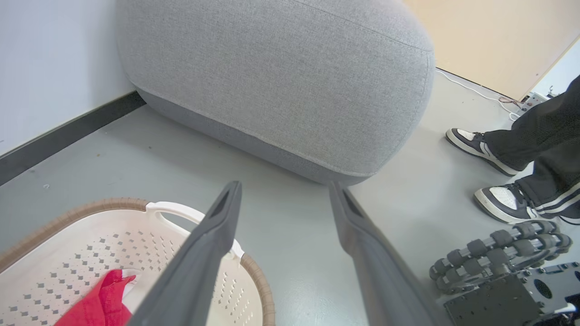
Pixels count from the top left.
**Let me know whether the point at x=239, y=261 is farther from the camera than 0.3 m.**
No

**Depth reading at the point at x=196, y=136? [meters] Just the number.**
0.533

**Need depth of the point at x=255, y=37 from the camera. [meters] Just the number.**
0.302

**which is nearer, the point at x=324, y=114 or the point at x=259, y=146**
point at x=324, y=114

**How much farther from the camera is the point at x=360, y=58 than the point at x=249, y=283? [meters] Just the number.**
0.089

